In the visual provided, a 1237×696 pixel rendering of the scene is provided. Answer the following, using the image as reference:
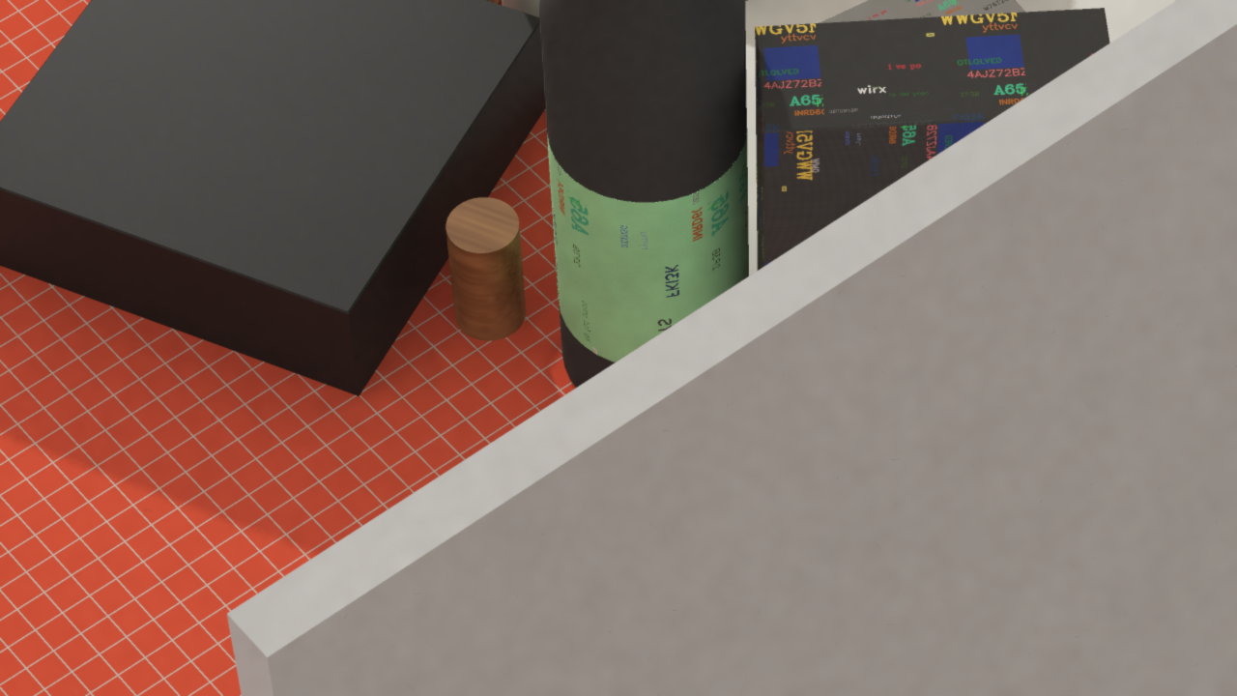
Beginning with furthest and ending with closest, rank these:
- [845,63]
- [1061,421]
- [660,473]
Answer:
[845,63] > [1061,421] > [660,473]

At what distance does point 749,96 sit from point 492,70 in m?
0.141

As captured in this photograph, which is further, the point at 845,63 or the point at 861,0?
the point at 861,0

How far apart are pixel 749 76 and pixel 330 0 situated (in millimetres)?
210

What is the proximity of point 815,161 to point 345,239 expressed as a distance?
259mm

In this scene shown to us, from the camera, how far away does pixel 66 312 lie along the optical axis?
6.603 ft

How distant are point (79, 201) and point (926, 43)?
0.418 metres

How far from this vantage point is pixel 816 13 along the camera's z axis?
6.942 feet

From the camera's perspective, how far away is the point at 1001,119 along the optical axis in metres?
1.337

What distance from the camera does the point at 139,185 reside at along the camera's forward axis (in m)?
1.979

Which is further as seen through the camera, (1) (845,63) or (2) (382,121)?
(2) (382,121)

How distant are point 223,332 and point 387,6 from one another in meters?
0.183

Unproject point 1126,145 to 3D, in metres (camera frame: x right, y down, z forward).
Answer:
(0.163, -0.065, 1.362)

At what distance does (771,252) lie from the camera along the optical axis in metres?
1.850

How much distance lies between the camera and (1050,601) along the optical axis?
5.050ft

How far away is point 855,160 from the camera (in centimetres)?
180.5

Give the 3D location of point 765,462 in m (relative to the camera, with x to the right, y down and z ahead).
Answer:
(0.046, 0.036, 1.337)

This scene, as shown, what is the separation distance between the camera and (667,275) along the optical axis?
1.879m

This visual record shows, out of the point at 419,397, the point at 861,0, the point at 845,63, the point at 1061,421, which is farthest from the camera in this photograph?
the point at 861,0

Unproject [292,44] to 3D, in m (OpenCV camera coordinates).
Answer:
(-0.156, -0.145, 2.031)

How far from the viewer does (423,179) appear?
1975mm

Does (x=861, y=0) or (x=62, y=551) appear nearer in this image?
(x=62, y=551)

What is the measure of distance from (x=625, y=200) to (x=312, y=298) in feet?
0.573
